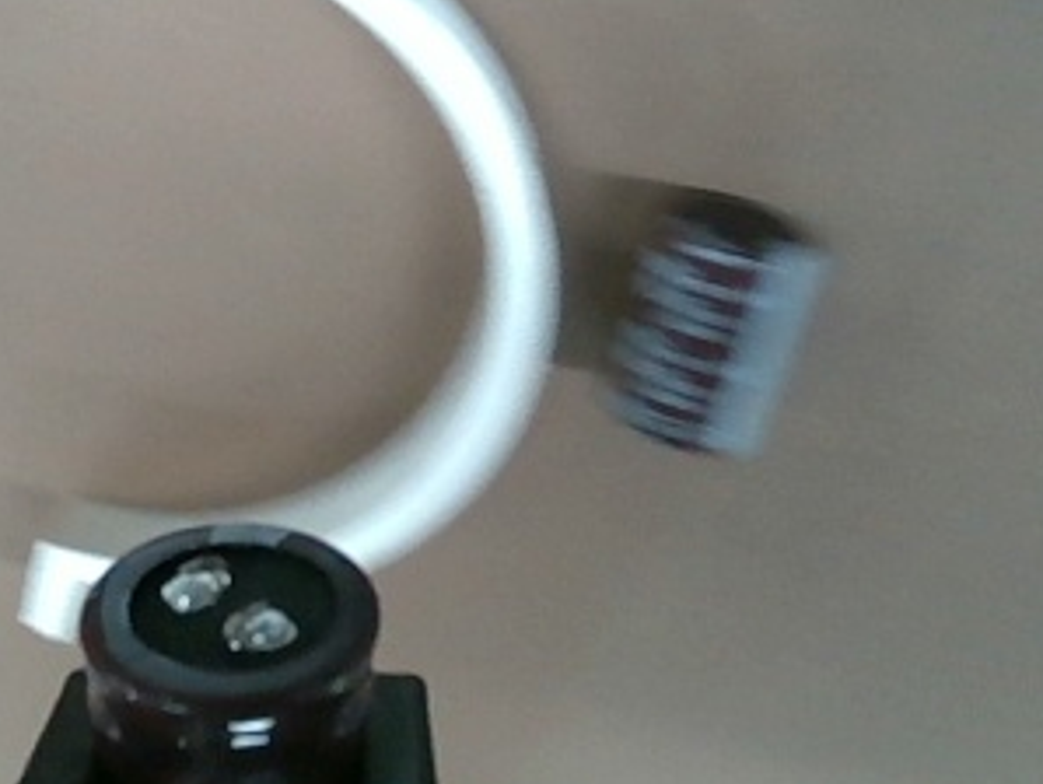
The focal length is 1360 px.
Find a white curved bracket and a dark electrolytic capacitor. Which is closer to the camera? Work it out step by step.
White curved bracket: at (449, 446), depth ≈ 29.2 cm
Dark electrolytic capacitor: at (722, 288), depth ≈ 26.0 cm
Depths: 26.0 < 29.2
Closer: dark electrolytic capacitor
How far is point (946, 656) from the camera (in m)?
0.330
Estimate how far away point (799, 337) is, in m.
0.295
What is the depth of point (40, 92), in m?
0.283
